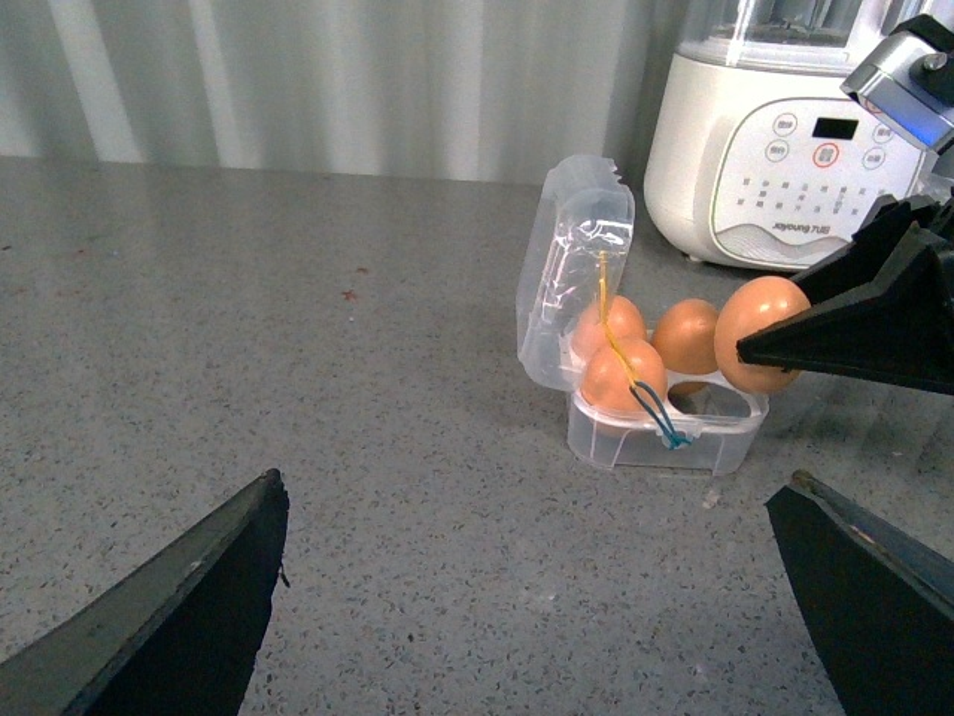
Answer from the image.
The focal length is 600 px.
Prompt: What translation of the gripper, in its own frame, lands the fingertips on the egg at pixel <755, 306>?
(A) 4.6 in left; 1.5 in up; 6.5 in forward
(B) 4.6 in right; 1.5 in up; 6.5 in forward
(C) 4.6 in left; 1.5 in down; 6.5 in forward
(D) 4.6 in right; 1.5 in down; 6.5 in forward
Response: (D) 4.6 in right; 1.5 in down; 6.5 in forward

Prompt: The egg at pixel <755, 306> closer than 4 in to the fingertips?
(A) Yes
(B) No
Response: (B) No

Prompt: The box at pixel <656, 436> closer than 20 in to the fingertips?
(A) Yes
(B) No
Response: (A) Yes

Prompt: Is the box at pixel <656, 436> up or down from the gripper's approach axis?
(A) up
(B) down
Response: (B) down

